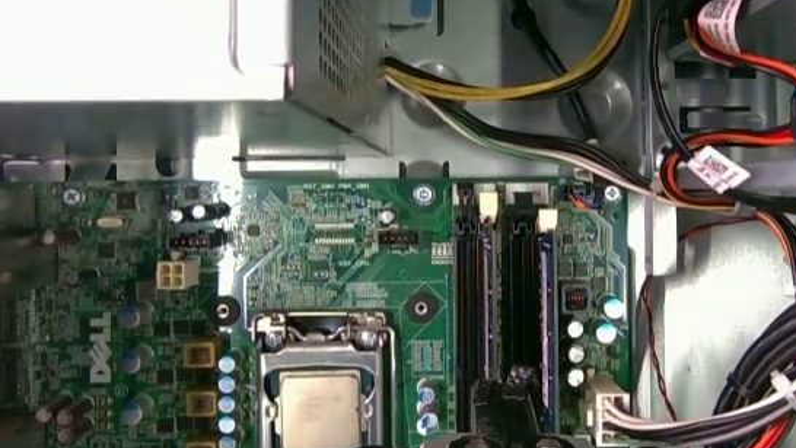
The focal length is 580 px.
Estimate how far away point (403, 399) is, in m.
0.221
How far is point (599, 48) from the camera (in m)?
0.188
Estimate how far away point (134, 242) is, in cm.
21.8
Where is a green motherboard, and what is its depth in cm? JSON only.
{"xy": [209, 339], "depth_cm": 21.5}
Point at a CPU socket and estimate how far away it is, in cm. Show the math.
Pixel: (325, 384)
Endpoints: (258, 400), (391, 394)
Apparent span = √((391 - 258)² + (400 - 394)²) = 133 px
Physical span ≈ 4.9 cm
Distance = focal length × physical span / apparent span = 580 × 4.9 / 133 = 21.4 cm
